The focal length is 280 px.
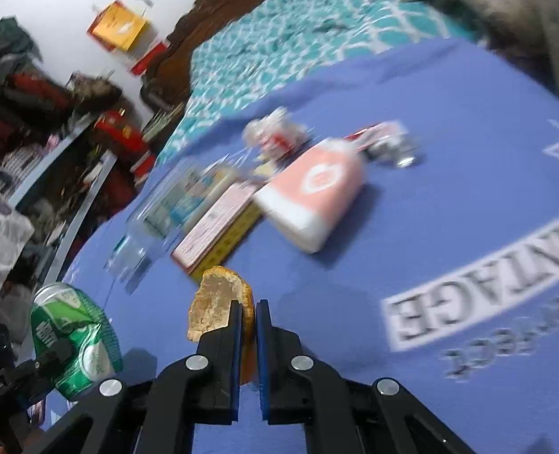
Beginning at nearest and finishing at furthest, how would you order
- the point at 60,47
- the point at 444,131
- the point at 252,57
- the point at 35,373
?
the point at 35,373 → the point at 444,131 → the point at 252,57 → the point at 60,47

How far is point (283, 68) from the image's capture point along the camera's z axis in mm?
709

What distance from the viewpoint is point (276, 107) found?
462mm

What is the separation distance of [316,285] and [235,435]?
120 millimetres

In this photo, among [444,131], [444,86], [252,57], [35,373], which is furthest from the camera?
[252,57]

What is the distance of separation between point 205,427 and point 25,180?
154.6cm

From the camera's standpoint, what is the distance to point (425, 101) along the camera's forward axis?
10.49 inches

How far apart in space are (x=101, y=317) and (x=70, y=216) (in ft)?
4.474

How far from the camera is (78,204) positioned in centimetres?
123.0

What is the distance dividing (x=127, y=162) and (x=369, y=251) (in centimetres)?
211.2

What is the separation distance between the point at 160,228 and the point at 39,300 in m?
0.193

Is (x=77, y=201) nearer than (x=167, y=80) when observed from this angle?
Yes

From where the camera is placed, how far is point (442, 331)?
0.126 metres

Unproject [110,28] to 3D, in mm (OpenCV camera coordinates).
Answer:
(-1231, -1594, 1415)

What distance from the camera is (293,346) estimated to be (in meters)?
0.084

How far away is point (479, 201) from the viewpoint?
16.0 centimetres

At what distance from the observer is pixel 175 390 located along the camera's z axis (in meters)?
0.059

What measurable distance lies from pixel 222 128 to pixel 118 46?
6.331 feet

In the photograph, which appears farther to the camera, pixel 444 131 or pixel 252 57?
pixel 252 57

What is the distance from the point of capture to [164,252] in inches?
13.92

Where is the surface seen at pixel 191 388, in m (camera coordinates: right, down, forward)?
(-0.023, 0.045, 0.064)

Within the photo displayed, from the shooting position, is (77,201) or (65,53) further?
(65,53)

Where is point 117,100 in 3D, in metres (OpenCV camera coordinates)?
(-1.252, -1.047, 1.753)
